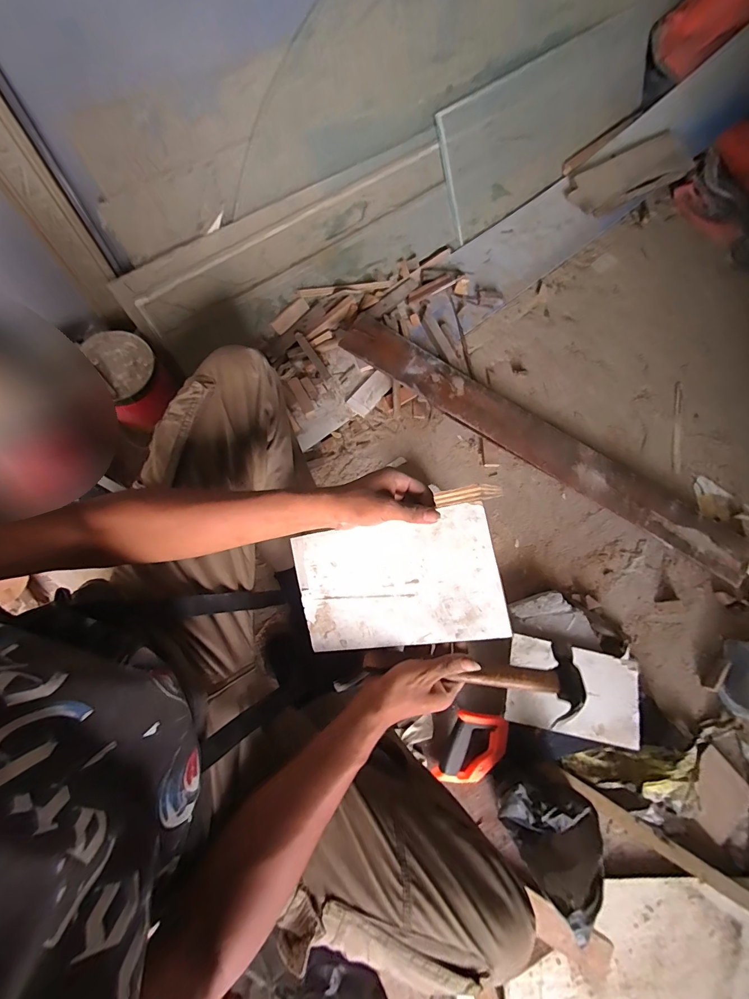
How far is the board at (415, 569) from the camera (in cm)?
44.9
